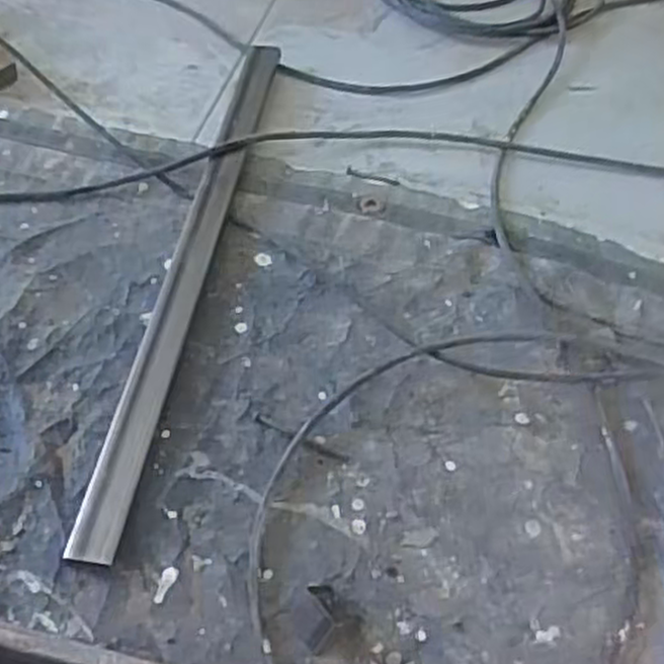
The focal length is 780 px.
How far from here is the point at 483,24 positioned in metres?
0.93

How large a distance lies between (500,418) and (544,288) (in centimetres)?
14.2

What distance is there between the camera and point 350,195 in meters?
0.76

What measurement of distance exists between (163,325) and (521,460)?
1.025 feet

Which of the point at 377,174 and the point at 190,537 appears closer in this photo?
the point at 190,537

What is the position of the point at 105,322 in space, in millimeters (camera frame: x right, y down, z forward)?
(-189, -7, 661)

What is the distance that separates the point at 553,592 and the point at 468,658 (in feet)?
0.25

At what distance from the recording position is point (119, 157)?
2.566 feet

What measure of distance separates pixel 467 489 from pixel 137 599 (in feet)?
0.79

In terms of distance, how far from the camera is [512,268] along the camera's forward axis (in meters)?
0.70

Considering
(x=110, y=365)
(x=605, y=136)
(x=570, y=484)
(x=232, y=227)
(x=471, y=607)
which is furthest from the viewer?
(x=605, y=136)

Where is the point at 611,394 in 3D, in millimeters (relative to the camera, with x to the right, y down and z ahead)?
(220, 49, 606)

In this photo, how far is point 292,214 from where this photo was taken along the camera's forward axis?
2.439 feet

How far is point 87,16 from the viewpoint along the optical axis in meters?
0.96

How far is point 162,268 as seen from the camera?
0.70m

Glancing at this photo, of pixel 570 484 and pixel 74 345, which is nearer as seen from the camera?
pixel 570 484

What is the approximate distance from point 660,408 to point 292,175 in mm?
407

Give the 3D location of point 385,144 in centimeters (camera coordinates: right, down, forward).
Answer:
(5.4, -18.8, 80.0)

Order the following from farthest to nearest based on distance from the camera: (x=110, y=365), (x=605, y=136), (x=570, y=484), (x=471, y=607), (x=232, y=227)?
1. (x=605, y=136)
2. (x=232, y=227)
3. (x=110, y=365)
4. (x=570, y=484)
5. (x=471, y=607)

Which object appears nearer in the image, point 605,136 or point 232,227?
point 232,227

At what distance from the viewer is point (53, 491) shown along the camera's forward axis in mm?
562

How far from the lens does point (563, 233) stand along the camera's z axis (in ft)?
2.39

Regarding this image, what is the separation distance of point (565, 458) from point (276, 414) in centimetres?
22.1
